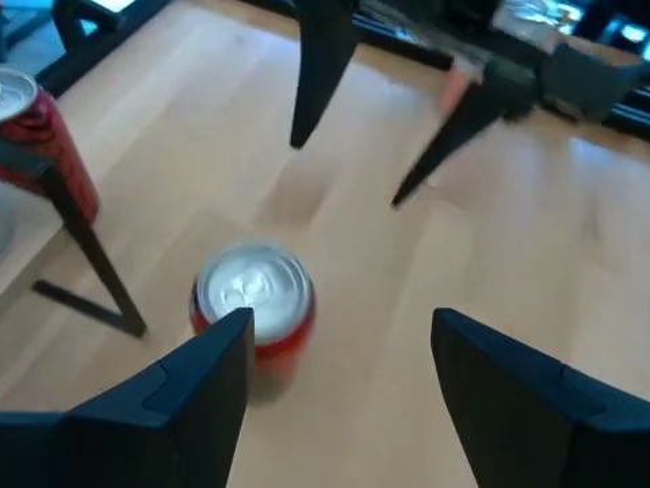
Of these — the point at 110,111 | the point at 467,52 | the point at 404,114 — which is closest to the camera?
the point at 467,52

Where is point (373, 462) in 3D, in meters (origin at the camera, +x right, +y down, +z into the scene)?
(0.032, 0.147, 0.294)

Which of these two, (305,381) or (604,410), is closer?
(604,410)

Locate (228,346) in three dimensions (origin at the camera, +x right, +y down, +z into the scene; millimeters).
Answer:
(-18, 19, 80)

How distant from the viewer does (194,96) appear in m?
0.46

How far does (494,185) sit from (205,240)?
290 mm

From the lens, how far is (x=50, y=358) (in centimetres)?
29.7

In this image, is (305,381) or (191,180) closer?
(305,381)

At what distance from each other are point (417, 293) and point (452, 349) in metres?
0.28

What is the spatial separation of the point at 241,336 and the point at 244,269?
133mm

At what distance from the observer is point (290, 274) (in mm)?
220

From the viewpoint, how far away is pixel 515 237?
0.42m

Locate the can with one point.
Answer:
[255,305]

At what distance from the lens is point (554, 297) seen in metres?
0.39

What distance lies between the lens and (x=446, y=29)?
209 mm

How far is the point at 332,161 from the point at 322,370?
20.7 cm

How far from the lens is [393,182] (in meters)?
0.43

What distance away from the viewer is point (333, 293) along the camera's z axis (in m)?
0.36
